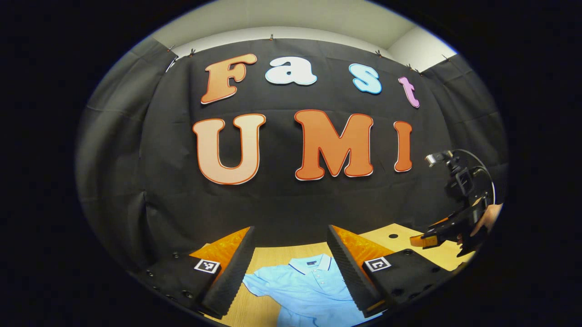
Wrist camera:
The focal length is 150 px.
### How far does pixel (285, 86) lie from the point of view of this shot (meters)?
0.554 meters.

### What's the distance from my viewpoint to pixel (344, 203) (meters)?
0.623 meters.

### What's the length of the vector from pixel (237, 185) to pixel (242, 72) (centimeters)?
61.3 centimeters.

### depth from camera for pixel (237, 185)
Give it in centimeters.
57.7 centimeters.

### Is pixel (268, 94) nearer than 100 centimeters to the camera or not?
Yes.

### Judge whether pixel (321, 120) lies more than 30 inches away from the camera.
No.

